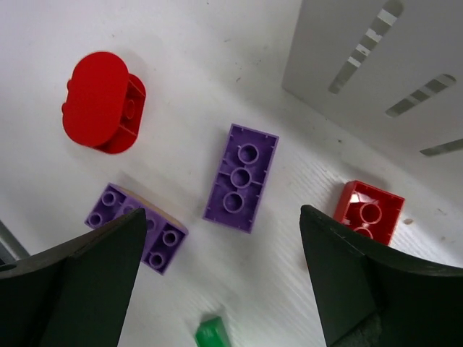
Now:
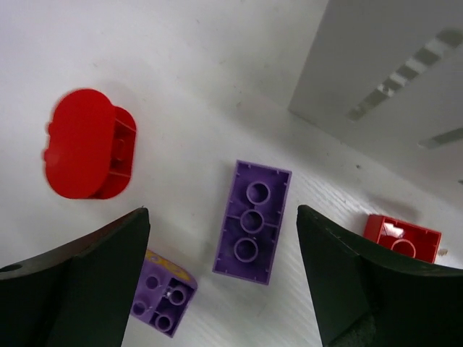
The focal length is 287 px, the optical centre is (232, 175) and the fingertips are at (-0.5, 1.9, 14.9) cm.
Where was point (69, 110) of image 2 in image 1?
[88, 70]
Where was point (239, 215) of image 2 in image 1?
[230, 172]
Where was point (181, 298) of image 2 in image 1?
[173, 240]
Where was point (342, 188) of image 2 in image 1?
[324, 159]
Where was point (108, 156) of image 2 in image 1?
[120, 112]
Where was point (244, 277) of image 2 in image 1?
[229, 225]
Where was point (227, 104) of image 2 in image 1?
[228, 78]
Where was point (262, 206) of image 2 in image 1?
[251, 165]
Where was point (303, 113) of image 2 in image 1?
[294, 90]
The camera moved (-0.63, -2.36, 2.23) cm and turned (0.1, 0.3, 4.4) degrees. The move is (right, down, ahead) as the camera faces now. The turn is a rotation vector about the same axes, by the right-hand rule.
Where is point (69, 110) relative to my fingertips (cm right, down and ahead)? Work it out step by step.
Match in image 1: (88, 70)
Lens distortion: small
Without the rotation = (88, 70) rotated by (-0.1, -0.3, -4.4) degrees = (79, 82)
Shift in y = 82 - 110 = -28 px
Pixels from centre = 82 - 175 = -93 px
Depth = (focal length * move down - pixels from centre * move ahead) / shift = (287 * (-2.36) - (-93) * 2.23) / (-28) = (-677.32 - (-207.39)) / (-28) = -469.93 / (-28) = 16.8 cm
Right of the camera ~ -9.7 cm
Down from the camera ~ -3.8 cm
Offset = (right, down, depth) - fingertips = (-9.7, -3.8, 16.8) - (-0.5, 1.9, 14.9) = (-9.2, -5.7, 1.9) cm
Between the fingers? no
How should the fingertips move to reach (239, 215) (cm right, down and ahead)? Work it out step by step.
Match in image 1: (230, 172)
Lens distortion: small
Without the rotation = (230, 172) rotated by (-0.1, -0.3, -4.4) degrees = (228, 173)
Shift in y = 173 - 215 = -42 px
Pixels from centre = 173 - 175 = -2 px
Depth = (focal length * move down - pixels from centre * move ahead) / shift = (287 * (-2.36) - (-2) * 2.23) / (-42) = (-677.32 - (-4.46)) / (-42) = -672.86 / (-42) = 16.0 cm
Right of the camera = (x - centre x) * depth / focal length = (239 - 232) * 16.0 / 287 = 0.4 cm
Down from the camera = (y - centre y) * depth / focal length = (215 - 175) * 16.0 / 287 = 2.2 cm
Offset = (right, down, depth) - fingertips = (0.4, 2.2, 16.0) - (-0.5, 1.9, 14.9) = (0.9, 0.3, 1.1) cm
Between the fingers? maybe
